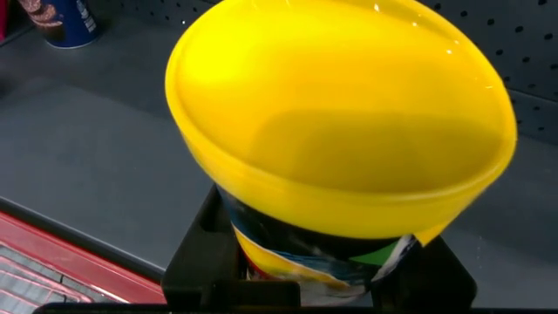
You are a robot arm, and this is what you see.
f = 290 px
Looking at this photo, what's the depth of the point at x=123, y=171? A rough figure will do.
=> It's about 0.28 m away.
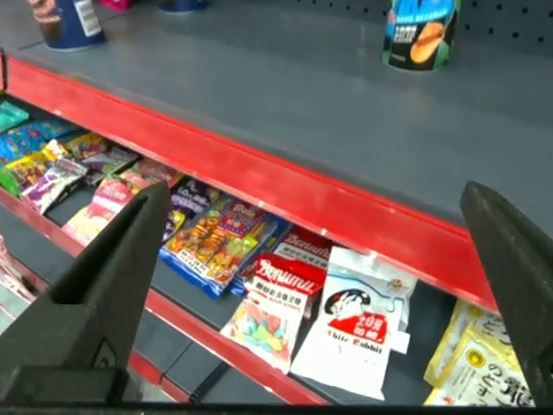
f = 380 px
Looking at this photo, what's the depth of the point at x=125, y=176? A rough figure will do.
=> It's about 0.88 m away.
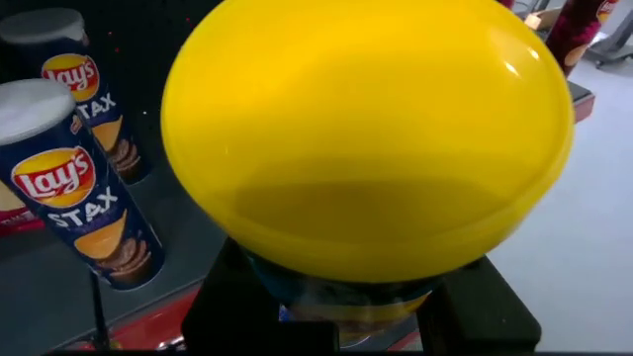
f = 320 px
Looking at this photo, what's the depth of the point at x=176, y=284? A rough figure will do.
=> It's about 0.34 m away.
